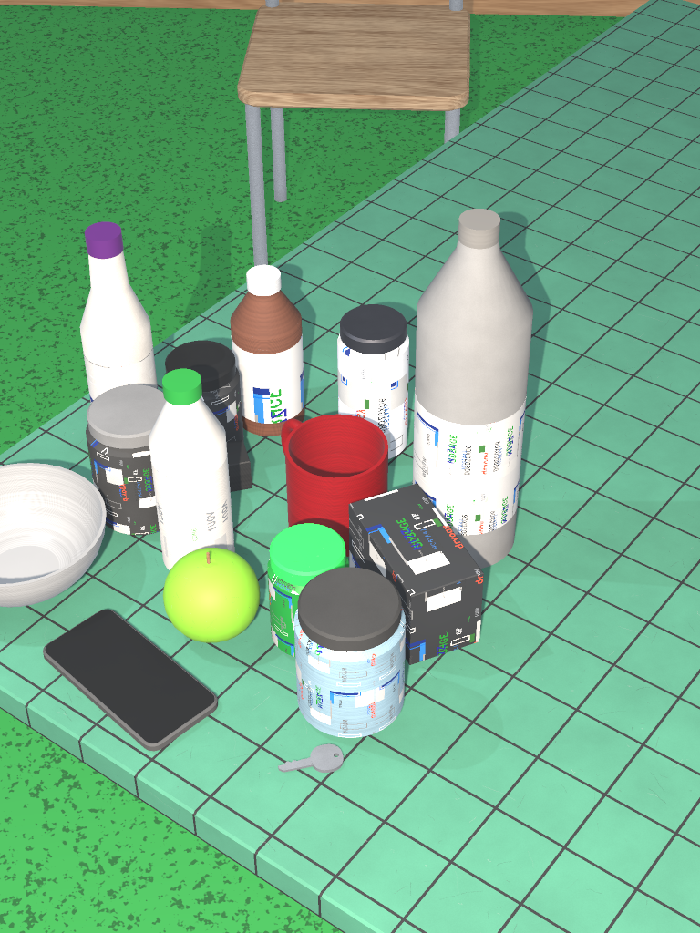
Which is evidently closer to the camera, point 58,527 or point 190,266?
point 58,527

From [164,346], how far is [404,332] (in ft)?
1.034

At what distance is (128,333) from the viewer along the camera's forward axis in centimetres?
129.5

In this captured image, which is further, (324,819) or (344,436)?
(344,436)

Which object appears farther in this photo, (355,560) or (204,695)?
(355,560)

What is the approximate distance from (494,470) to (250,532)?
0.758 feet

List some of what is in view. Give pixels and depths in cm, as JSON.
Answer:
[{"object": "jar", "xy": [125, 456], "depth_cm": 125.4}, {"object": "key", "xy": [318, 760], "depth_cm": 112.6}]

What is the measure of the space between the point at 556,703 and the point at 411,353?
46.3 centimetres

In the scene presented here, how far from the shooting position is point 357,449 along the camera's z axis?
1320 millimetres

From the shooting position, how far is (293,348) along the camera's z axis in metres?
1.368

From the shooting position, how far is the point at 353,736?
1.138 metres

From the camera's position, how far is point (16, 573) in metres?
1.277

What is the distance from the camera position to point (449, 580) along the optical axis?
1.163 m

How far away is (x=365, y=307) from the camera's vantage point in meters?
1.337

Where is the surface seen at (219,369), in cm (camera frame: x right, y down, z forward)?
(-11.3, -8.4, 133.1)

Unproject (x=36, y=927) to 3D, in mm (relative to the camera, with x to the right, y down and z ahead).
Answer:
(-418, 615, 2048)

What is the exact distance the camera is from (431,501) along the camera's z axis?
124.7cm

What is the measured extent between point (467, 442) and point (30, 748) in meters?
1.301
